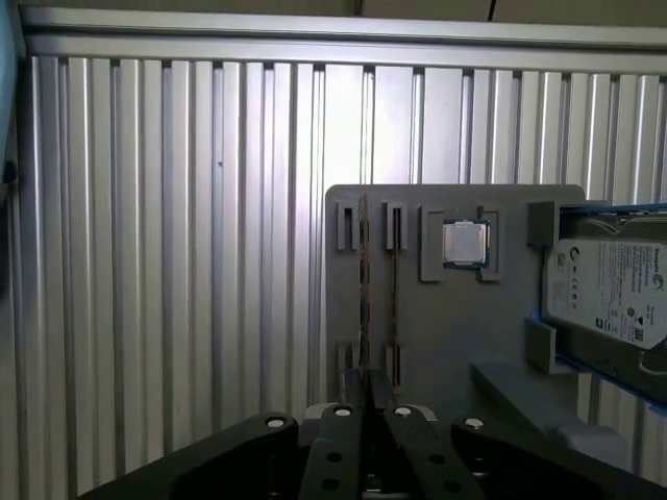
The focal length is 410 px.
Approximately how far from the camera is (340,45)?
321 mm

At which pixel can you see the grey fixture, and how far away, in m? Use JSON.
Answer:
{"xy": [438, 333], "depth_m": 0.329}

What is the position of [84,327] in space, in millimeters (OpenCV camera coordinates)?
(-202, 59, 331)

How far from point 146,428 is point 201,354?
78 mm

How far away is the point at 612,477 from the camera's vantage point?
8.1cm

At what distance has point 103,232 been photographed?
326 millimetres

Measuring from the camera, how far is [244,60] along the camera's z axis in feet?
1.053

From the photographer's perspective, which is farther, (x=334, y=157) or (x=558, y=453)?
(x=334, y=157)

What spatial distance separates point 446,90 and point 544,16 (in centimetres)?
10.0

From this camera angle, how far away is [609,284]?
0.251 meters

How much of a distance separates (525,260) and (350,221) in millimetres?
144

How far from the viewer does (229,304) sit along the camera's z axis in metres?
0.331

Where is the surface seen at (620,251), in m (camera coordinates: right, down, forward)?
(0.169, -0.002, 0.241)

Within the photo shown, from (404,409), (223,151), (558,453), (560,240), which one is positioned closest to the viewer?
(558,453)

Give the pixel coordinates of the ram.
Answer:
(365, 297)

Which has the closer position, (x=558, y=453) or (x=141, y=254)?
(x=558, y=453)

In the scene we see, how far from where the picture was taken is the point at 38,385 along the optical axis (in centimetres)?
33.3

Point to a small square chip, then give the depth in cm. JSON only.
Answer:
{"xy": [464, 243], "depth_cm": 31.6}

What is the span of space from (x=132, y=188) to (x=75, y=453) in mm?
226

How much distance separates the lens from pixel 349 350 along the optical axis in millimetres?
323
